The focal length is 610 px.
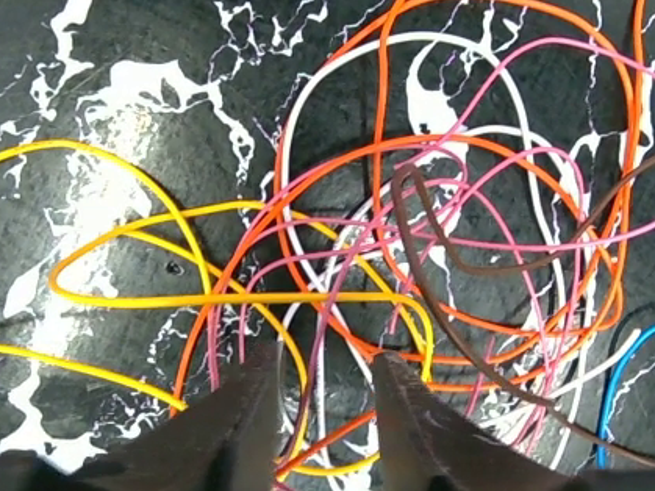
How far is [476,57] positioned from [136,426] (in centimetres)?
14.6

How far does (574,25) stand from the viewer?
17.8cm

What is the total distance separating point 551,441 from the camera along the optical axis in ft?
0.64

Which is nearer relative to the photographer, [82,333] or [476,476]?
[476,476]

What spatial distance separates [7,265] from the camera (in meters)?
0.17

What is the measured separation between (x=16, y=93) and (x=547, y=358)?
0.561 ft

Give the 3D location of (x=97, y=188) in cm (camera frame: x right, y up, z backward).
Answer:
(-6.3, 1.6, -16.9)

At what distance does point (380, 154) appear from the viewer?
0.577ft

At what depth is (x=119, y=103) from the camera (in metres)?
0.17

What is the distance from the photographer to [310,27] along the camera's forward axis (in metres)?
0.17

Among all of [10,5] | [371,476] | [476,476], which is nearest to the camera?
[476,476]

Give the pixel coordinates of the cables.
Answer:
[458, 219]

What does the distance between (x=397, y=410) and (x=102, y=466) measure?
48 millimetres

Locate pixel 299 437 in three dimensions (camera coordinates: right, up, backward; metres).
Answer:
(-0.009, -0.059, -0.185)

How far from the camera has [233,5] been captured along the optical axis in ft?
0.55

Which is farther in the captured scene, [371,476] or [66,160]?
[371,476]

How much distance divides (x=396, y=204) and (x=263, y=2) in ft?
0.21

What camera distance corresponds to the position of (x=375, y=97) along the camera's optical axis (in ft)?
0.57
